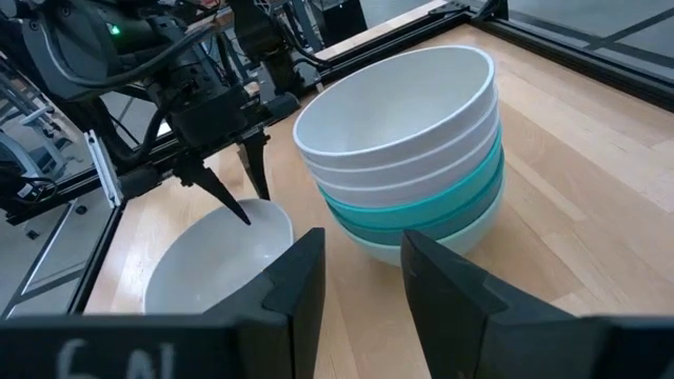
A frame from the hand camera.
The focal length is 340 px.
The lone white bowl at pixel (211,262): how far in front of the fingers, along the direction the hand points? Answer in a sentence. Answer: Looking down the gripper's axis, the fingertips are behind the lone white bowl at pixel (211,262) by 21.3 centimetres.
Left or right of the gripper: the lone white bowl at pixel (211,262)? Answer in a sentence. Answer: From the hand's current position, the lone white bowl at pixel (211,262) is to the left.
